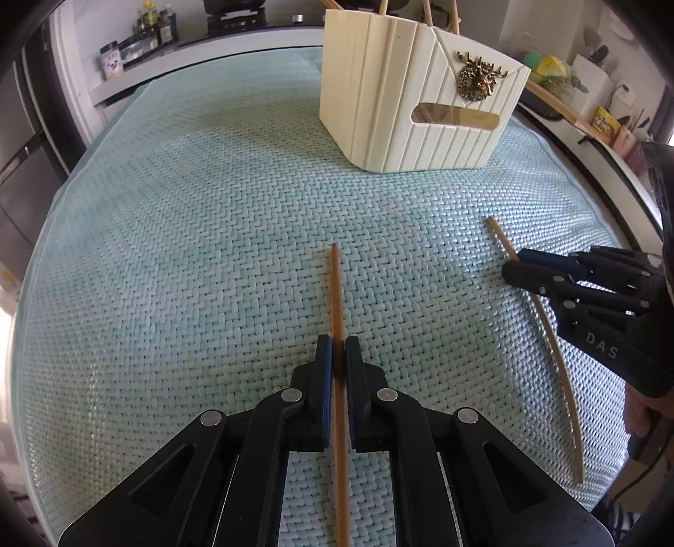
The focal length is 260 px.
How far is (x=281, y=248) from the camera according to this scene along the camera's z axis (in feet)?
0.513

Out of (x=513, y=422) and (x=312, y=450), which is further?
(x=513, y=422)

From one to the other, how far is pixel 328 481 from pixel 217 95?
44.0 cm

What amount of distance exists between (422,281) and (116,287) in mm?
205

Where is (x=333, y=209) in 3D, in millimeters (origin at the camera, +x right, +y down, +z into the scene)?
(-1, -48, 175)

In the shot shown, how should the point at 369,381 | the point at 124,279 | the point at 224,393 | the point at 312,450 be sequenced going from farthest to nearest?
1. the point at 124,279
2. the point at 224,393
3. the point at 369,381
4. the point at 312,450

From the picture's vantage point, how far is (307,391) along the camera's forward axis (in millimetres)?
85

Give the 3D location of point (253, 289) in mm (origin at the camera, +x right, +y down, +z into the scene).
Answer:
(-45, 6, 142)

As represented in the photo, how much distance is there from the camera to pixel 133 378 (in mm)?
107

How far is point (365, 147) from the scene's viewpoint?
17.8 centimetres

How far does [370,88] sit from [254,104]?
19.4 centimetres

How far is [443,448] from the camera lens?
64mm

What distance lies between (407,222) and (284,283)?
0.094 meters

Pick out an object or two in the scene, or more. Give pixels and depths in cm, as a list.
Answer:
- woven pale-green mat (189, 252): 15.1 cm

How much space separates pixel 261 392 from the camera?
0.115m

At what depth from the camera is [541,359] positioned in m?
0.129

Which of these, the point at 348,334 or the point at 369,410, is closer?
the point at 369,410

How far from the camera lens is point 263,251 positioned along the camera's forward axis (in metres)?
0.155
